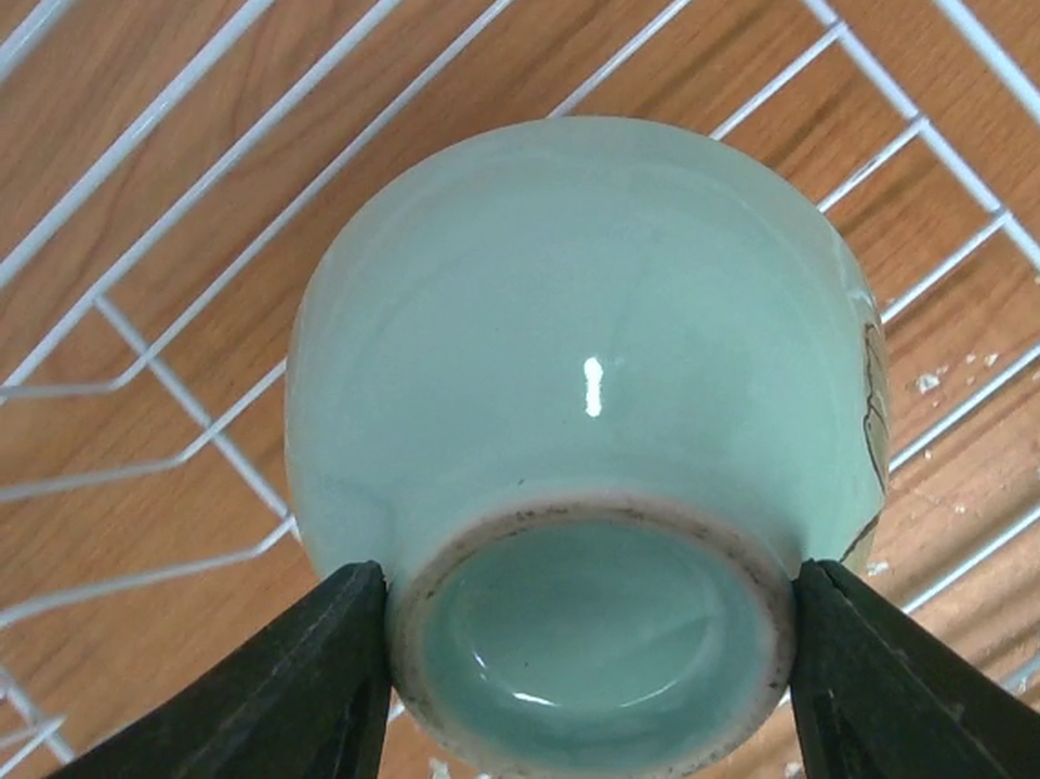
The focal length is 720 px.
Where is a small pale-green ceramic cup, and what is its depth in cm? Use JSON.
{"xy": [583, 344], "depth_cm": 9.3}
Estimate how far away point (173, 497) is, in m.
0.228
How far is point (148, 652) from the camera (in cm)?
23.3
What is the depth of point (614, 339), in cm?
9.4
